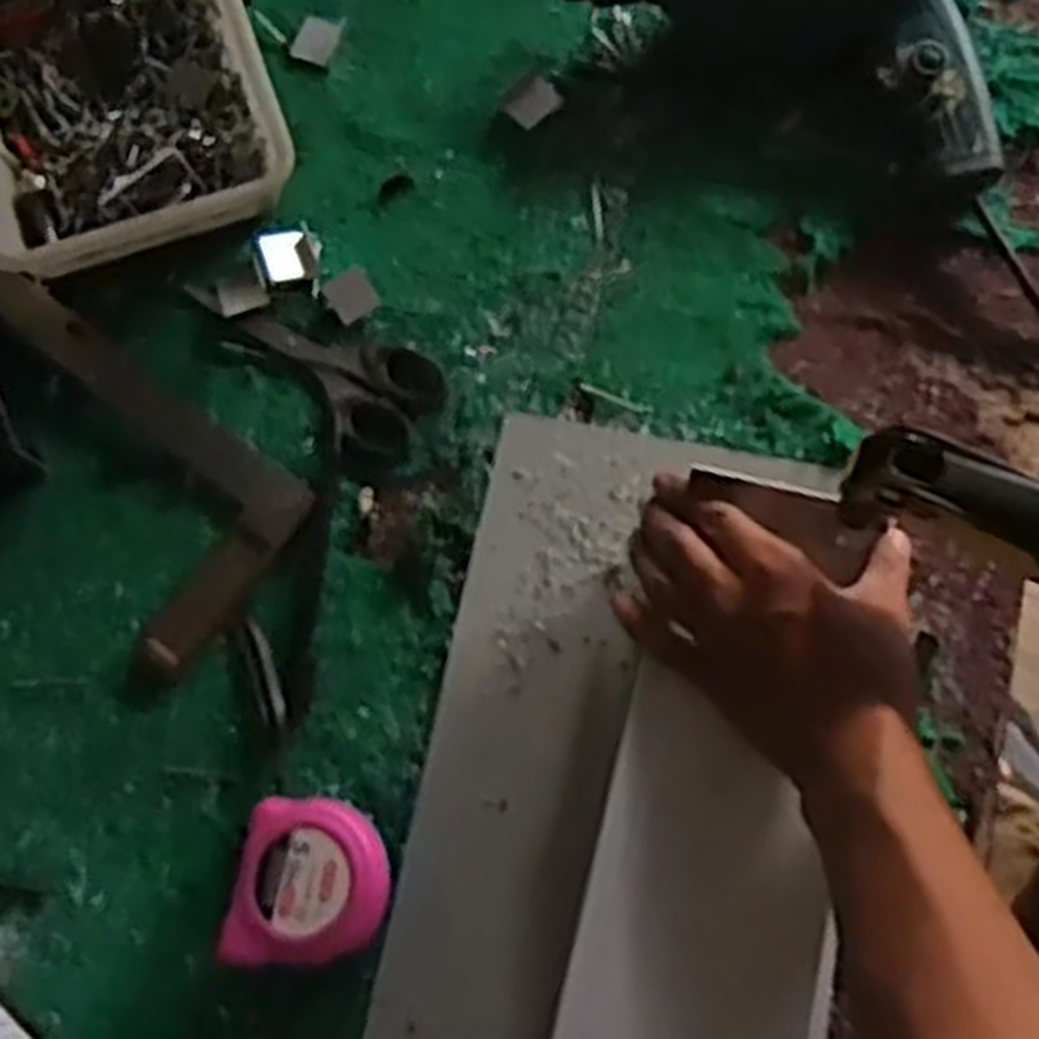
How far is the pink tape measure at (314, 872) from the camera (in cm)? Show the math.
Endpoints: (233, 883), (392, 883)
Physical size ≈ 7.2 cm
Size in the image = 392 - 233 = 159 px
Focal length ≈ 1260 px
Distance = focal length × physical size / size in the image = 1260 × 7.2 / 159 = 57.1 cm
